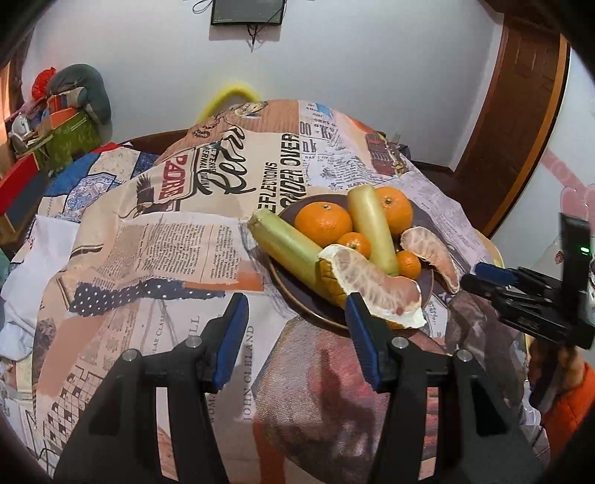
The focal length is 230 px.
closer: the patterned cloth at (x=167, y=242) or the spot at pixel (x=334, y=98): the patterned cloth at (x=167, y=242)
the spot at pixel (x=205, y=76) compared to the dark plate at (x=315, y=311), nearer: the dark plate at (x=315, y=311)
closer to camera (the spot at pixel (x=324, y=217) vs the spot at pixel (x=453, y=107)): the spot at pixel (x=324, y=217)
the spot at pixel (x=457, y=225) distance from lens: 14 inches
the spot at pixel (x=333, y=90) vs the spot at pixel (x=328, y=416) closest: the spot at pixel (x=328, y=416)
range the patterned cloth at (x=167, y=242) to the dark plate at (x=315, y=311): 7 inches
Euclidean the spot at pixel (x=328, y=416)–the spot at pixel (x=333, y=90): 64 inches
